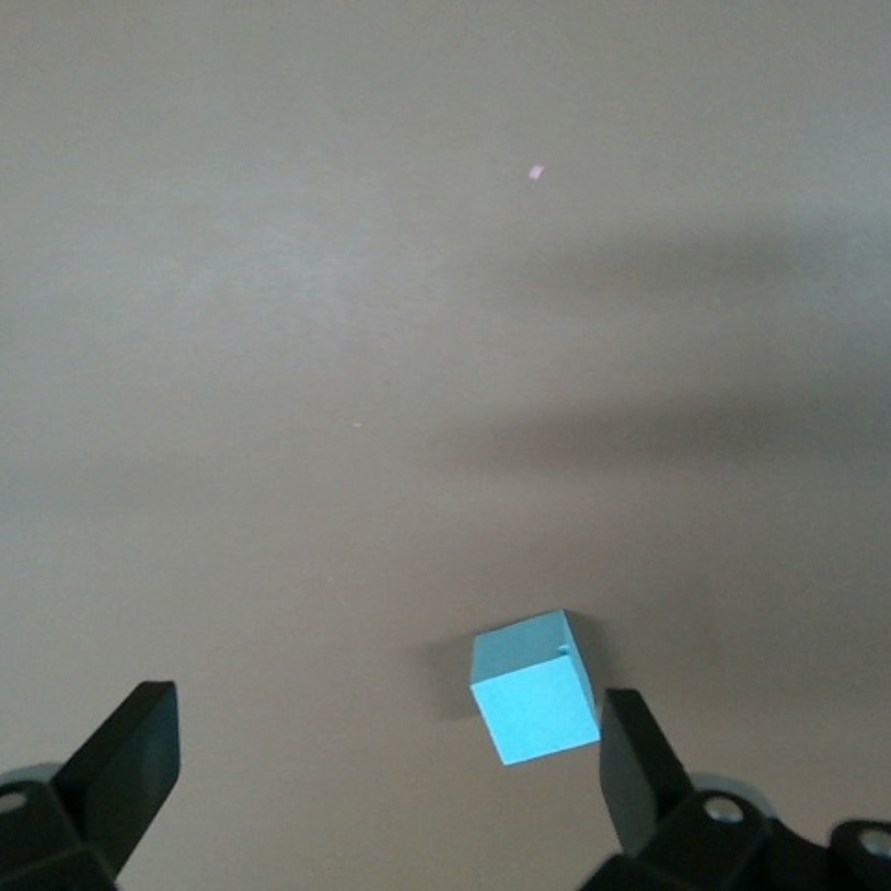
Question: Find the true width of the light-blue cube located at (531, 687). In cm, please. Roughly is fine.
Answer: 7 centimetres

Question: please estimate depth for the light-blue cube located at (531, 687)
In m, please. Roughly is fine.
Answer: 0.42 metres

